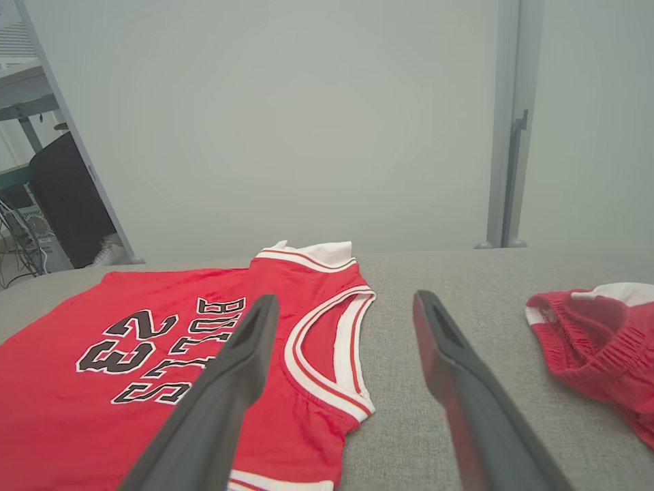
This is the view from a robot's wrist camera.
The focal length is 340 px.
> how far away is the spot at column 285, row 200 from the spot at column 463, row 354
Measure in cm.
69.9 centimetres
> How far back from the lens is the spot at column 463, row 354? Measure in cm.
7.9 centimetres
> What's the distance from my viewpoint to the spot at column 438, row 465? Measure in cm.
20.1 centimetres
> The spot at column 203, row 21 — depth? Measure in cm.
60.5 centimetres
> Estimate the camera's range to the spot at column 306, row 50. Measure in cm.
59.8 centimetres
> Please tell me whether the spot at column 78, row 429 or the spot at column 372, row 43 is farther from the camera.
the spot at column 372, row 43
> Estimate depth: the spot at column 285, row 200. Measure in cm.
75.5 centimetres
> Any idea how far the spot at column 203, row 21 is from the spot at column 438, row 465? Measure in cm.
73.7 centimetres
